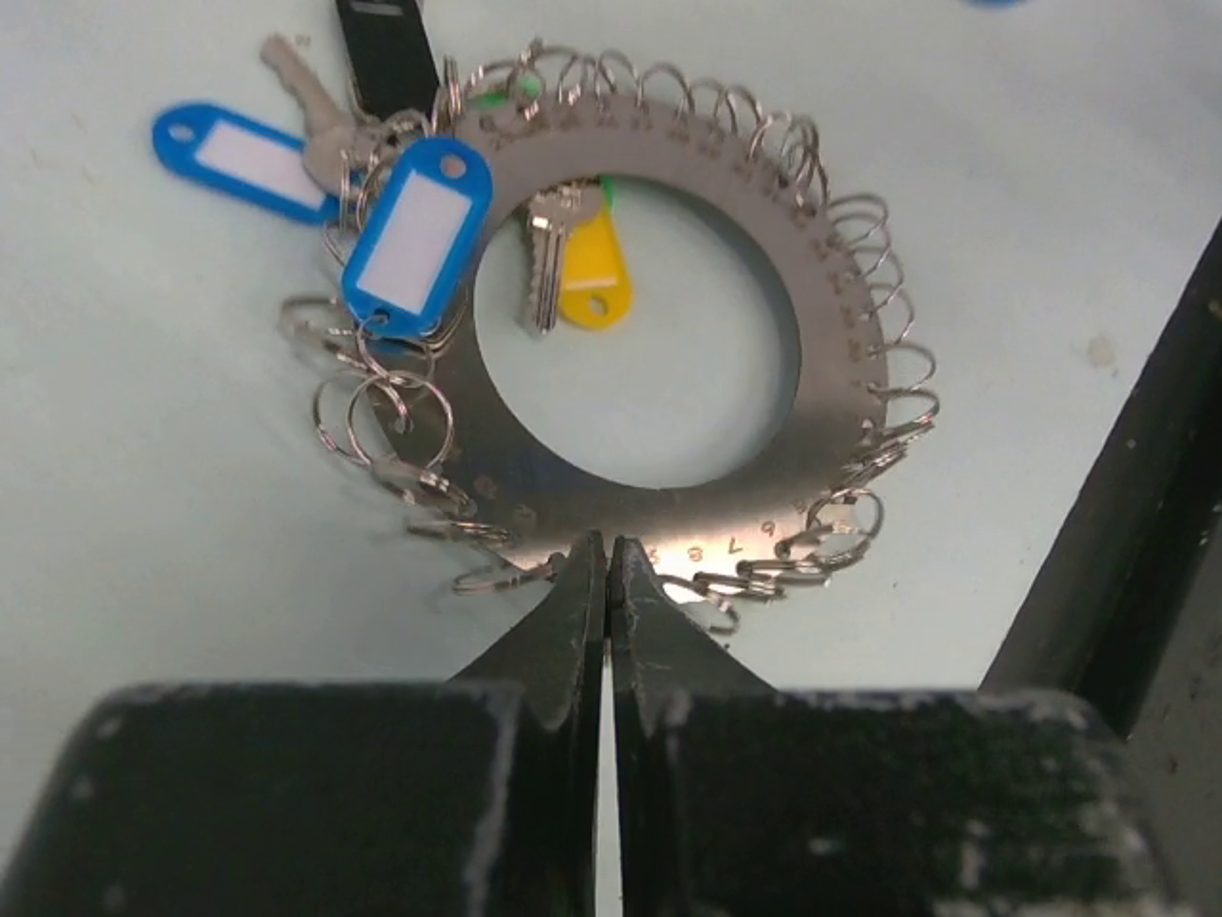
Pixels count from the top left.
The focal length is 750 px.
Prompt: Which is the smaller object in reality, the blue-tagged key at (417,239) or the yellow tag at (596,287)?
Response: yellow tag

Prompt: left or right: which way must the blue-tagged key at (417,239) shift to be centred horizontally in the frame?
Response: right

